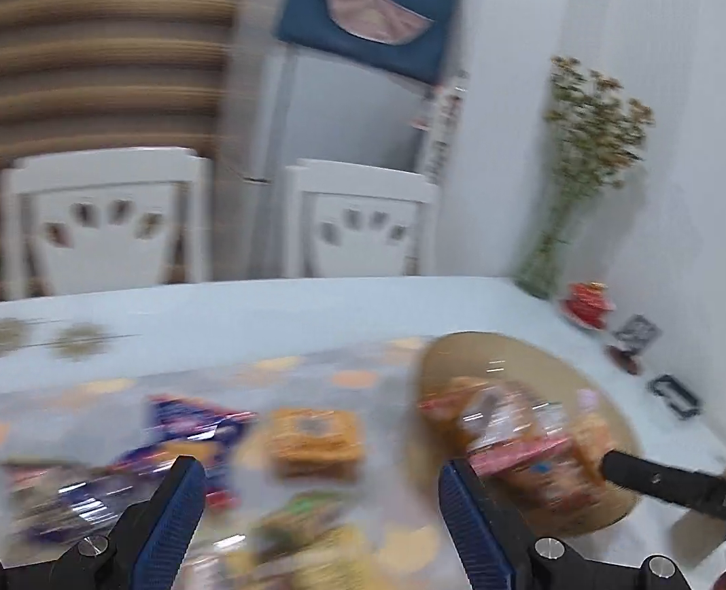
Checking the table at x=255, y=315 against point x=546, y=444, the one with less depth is point x=546, y=444.
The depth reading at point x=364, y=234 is 0.87 metres.
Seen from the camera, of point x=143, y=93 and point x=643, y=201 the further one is point x=143, y=93.
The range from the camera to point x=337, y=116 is 1.13 metres.
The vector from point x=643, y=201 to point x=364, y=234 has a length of 0.63 metres.
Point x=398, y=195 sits 0.88 metres from the camera.
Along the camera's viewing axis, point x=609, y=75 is 0.67 metres out.
